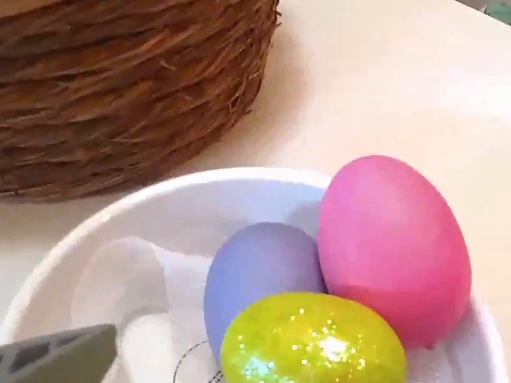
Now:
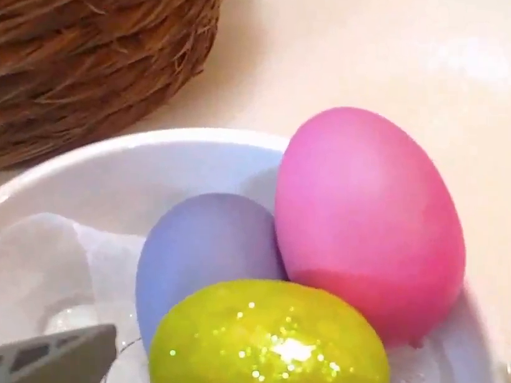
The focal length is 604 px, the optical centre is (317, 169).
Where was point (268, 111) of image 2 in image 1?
[309, 147]
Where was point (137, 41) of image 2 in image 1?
[199, 89]
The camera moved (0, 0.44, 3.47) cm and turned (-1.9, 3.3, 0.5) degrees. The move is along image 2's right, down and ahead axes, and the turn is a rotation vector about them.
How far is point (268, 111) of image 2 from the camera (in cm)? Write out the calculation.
Match in image 1: (309, 147)
Lens distortion: small
With the camera's turn undone = (309, 147) rotated by (1.9, -3.3, -0.5) degrees = (274, 127)
Parallax in y = 127 - 111 = 16 px
Pixels from centre = 127 - 169 = -42 px
Depth = (focal length * move down - pixels from centre * move ahead) / parallax = (604 * 0.44 - (-42) * 3.47) / 16 = (265.76 - (-145.74)) / 16 = 411.5 / 16 = 25.7 cm
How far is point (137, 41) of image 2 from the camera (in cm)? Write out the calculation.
Match in image 1: (199, 89)
Lens distortion: small
With the camera's turn undone = (199, 89) rotated by (1.9, -3.3, -0.5) degrees = (161, 69)
Parallax in y = 69 - 41 = 28 px
Pixels from centre = 69 - 169 = -100 px
Depth = (focal length * move down - pixels from centre * move ahead) / parallax = (604 * 0.44 - (-100) * 3.47) / 28 = (265.76 - (-347)) / 28 = 612.76 / 28 = 21.9 cm
